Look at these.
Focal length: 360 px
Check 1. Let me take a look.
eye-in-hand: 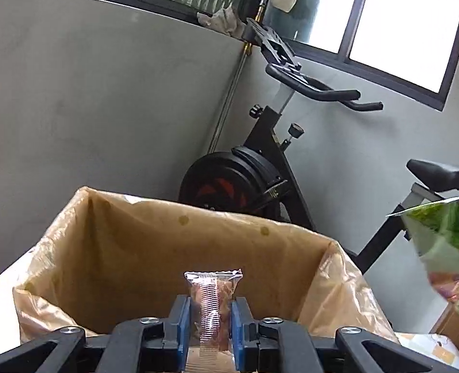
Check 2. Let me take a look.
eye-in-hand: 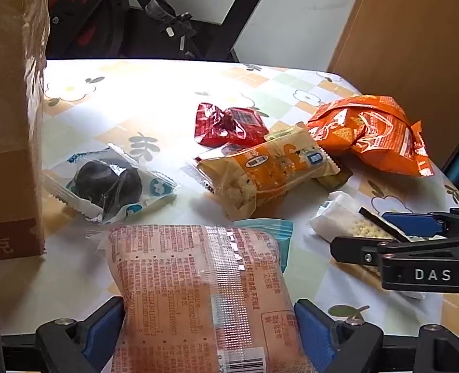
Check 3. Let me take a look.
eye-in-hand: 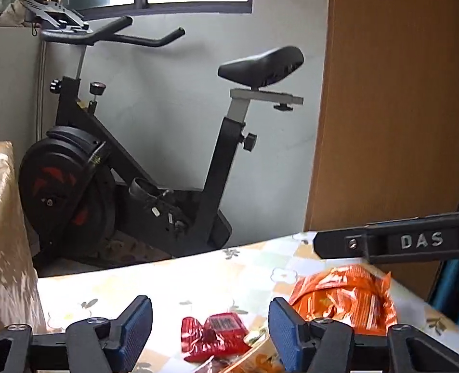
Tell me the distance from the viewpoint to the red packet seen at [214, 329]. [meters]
About 0.39 m
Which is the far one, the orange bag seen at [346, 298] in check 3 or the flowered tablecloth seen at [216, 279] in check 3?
The flowered tablecloth
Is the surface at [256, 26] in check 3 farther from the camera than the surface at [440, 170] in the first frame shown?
Yes
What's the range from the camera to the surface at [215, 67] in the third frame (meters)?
About 1.28 m
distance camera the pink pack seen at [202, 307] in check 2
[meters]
About 0.13 m
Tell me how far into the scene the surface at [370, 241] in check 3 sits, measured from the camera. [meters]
About 0.18 m
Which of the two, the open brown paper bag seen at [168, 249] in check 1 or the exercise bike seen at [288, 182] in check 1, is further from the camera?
The exercise bike
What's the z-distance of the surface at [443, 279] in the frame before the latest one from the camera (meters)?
About 0.17 m
